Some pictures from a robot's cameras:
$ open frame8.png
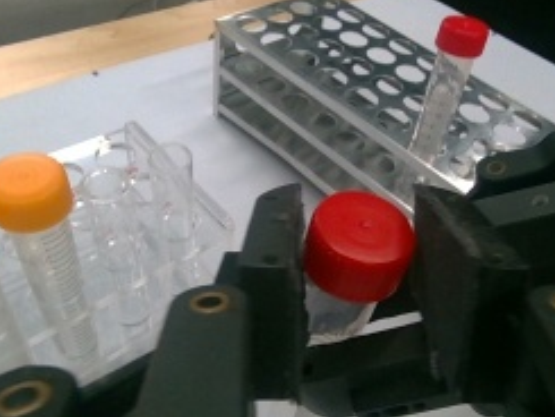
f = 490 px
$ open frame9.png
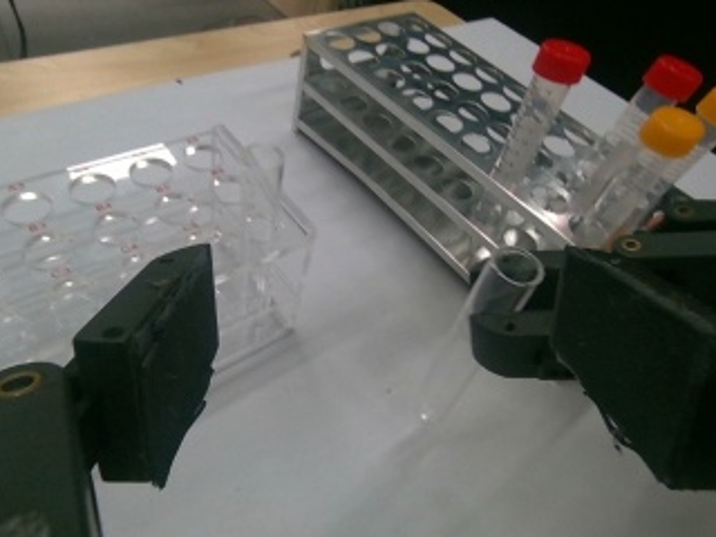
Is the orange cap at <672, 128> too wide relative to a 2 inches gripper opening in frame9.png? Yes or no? no
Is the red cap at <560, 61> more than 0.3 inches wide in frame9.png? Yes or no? yes
